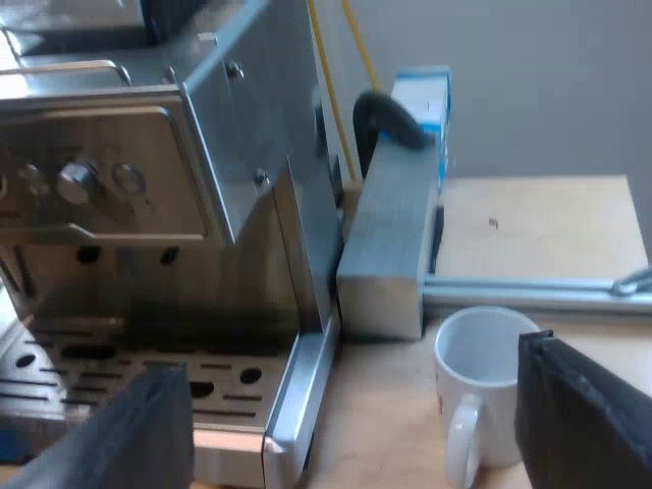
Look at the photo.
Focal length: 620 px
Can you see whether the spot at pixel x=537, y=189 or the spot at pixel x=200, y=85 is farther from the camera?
The spot at pixel x=537, y=189 is further.
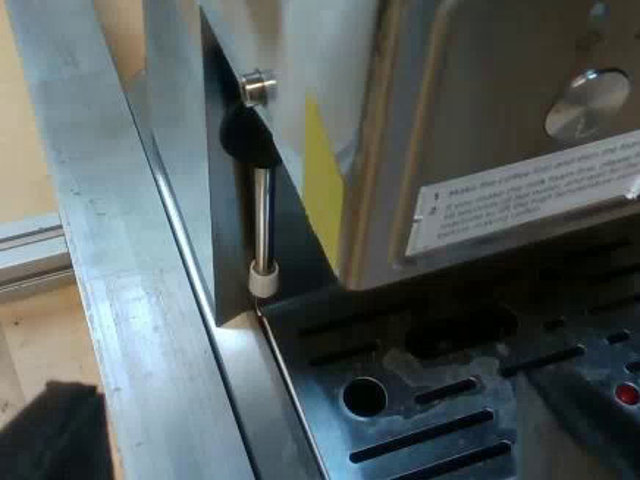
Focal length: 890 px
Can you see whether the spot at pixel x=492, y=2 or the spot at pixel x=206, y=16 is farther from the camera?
The spot at pixel x=206, y=16 is further.
